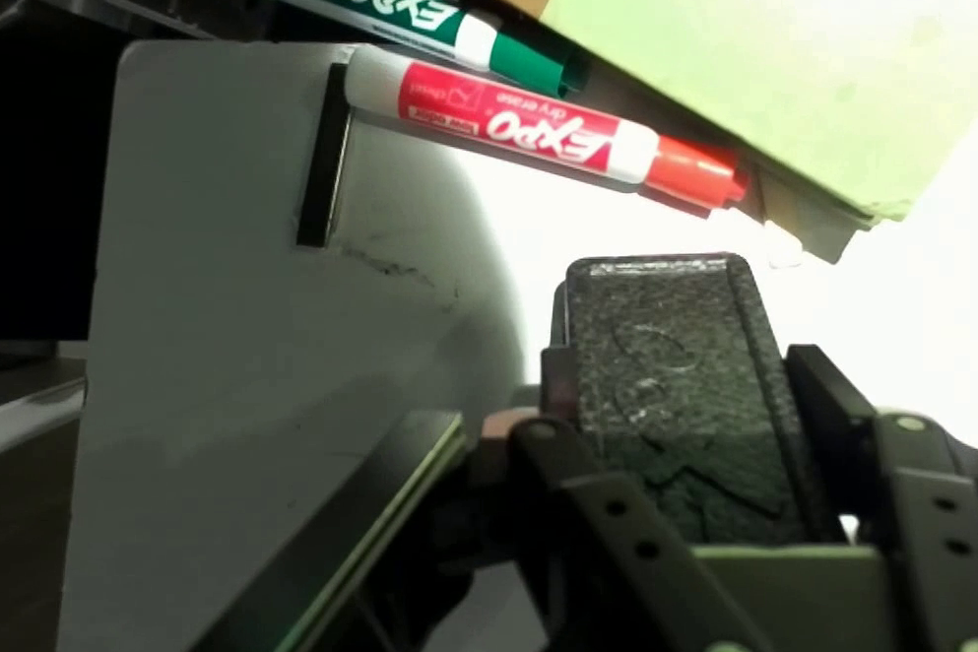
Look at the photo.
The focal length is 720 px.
1. how wide the red marker at (405,88) is? Use a full sentence.
The width of the red marker at (405,88) is 17 mm.
2. Looking at this picture, how long is the red marker at (405,88)? Use a full sentence.
From one end to the other, the red marker at (405,88) is roughly 121 mm.
